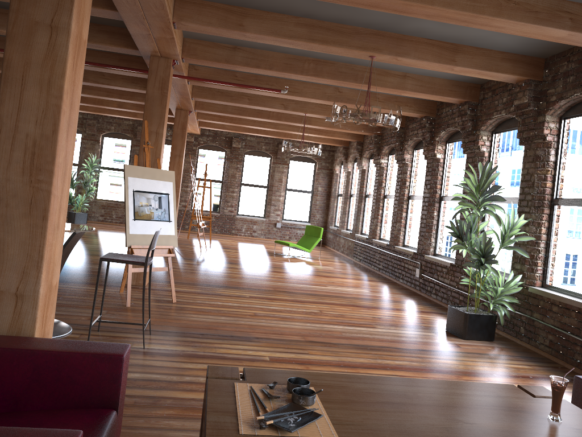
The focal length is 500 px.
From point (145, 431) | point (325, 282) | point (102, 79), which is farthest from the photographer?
point (102, 79)

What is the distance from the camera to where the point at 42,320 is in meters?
2.49

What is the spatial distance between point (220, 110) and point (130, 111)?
2798 mm

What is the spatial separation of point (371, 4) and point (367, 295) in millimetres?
4923

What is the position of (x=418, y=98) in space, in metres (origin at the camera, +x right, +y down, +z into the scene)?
(2.23, -1.69, 8.83)

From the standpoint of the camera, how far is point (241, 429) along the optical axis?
1.76 metres

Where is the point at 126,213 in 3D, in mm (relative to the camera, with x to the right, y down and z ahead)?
(-1861, 209, 5696)

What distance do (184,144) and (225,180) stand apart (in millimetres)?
5029

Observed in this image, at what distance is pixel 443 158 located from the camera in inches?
347

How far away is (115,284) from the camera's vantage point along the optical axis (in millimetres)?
6643

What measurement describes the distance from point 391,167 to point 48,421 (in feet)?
33.4

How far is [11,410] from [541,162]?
5.80m

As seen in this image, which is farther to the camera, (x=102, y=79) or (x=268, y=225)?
(x=268, y=225)

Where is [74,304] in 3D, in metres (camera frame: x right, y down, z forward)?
(-2.31, 1.17, 5.38)

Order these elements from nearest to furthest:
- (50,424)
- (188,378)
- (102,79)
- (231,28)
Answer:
(50,424)
(188,378)
(231,28)
(102,79)

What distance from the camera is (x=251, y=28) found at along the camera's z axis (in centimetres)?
548

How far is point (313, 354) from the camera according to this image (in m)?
4.57

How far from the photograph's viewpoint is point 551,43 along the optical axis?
5496 mm

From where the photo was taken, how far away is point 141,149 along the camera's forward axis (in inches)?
265

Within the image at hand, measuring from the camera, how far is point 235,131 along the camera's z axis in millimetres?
14293

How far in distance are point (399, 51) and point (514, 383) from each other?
3613mm

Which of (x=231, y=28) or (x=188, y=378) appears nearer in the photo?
(x=188, y=378)

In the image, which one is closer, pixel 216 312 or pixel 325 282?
pixel 216 312
